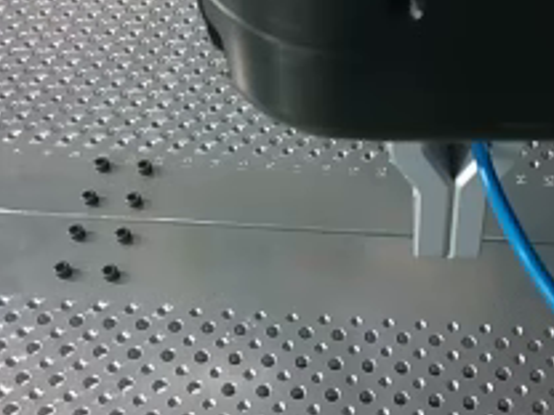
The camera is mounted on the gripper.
Give me the depth of the spot at pixel [105, 243]. I need it in inches. Answer in JSON.

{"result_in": 22}

Find which of the spot at pixel [198, 65] and the spot at pixel [139, 368] lies farther from the camera. Answer in JSON.

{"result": "spot at pixel [198, 65]"}

What's the camera depth reading for the spot at pixel [153, 123]? I need it in inches. Answer in JSON.

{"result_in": 24}

From where the camera sits, does the spot at pixel [270, 411] lie nearer than the spot at pixel [550, 187]? Answer in JSON.

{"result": true}

Guess how far the spot at pixel [448, 307] is from the lens. I need it in inches. Answer in JSON.

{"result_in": 20}

The spot at pixel [139, 368] from the spot at pixel [550, 187], distance? I need it in inches. Answer in JSON.

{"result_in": 12}

